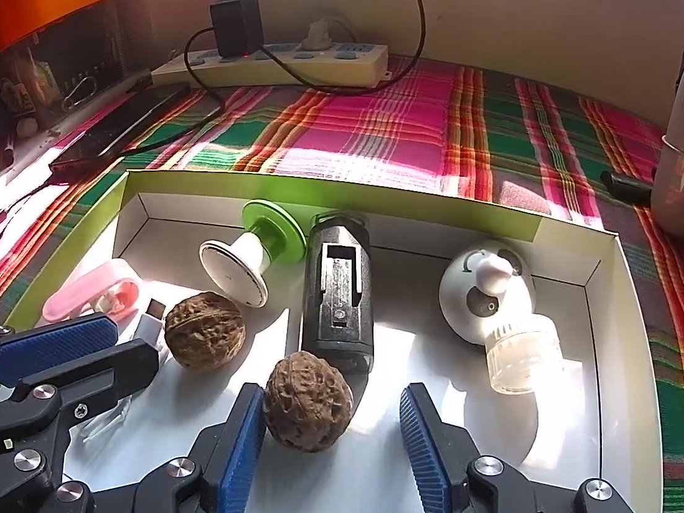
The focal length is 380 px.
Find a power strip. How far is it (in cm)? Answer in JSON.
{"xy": [344, 64], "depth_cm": 29.6}
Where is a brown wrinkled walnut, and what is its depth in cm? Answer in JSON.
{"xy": [306, 401], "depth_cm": 10.6}
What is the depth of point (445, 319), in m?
0.140
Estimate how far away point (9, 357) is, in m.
0.098
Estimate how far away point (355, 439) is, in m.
0.123
